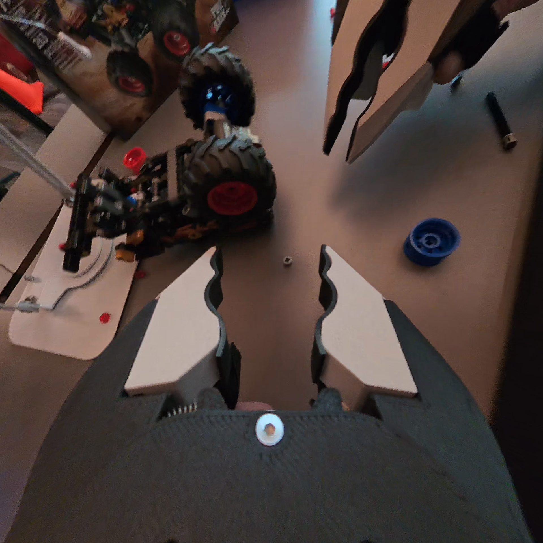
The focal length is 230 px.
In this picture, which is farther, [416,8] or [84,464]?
[416,8]

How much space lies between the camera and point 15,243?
0.336 m

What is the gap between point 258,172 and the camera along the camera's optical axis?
14.4 cm

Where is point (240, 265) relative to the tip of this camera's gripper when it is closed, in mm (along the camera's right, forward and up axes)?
(-30, 69, -10)

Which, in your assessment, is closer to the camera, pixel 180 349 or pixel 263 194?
pixel 180 349

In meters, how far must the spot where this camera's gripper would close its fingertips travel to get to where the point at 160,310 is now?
0.084

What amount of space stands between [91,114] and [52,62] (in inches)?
2.69

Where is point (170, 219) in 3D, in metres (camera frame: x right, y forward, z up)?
(-0.083, 0.188, 0.043)

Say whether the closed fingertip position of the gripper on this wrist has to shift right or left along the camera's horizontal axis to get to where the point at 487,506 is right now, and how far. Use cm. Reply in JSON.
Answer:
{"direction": "right", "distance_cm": 4.0}

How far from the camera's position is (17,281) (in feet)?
1.016

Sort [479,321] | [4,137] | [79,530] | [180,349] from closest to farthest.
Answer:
1. [79,530]
2. [180,349]
3. [479,321]
4. [4,137]

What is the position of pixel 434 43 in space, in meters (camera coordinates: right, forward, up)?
(0.088, 0.124, 0.124)

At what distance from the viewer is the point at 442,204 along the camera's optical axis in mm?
186

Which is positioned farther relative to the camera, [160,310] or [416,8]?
[416,8]

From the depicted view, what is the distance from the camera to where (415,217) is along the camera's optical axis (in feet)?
0.620

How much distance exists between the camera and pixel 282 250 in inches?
8.39

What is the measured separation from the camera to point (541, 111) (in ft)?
0.615

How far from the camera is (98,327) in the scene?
0.240 m

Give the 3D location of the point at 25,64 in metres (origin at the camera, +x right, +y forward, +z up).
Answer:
(-2.608, 2.414, 2.189)

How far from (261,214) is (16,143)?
0.806ft

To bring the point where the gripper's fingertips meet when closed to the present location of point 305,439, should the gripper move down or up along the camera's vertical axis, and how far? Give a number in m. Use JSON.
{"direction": "down", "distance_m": 0.051}

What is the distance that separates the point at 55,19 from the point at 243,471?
41.4 centimetres

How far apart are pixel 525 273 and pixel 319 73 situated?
290 mm

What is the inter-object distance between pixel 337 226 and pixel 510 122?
0.543ft

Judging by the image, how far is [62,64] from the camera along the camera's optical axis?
0.254 meters

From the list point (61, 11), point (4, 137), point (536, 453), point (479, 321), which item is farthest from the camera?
point (61, 11)

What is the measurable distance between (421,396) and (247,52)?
44.3 centimetres
